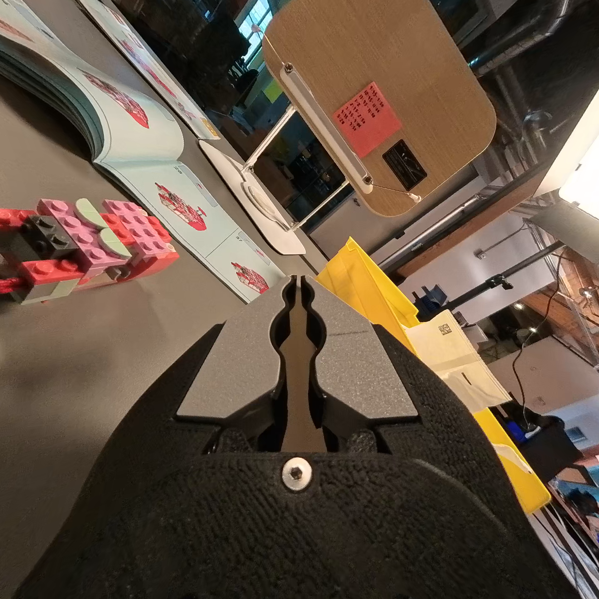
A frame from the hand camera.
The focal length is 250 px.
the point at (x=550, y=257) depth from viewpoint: 405.8 centimeters
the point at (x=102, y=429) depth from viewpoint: 10.2 centimeters
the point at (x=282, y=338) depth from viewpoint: 10.8 centimeters
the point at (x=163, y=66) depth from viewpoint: 47.9 centimeters
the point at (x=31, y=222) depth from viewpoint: 9.3 centimeters
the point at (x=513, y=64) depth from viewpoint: 240.5 centimeters
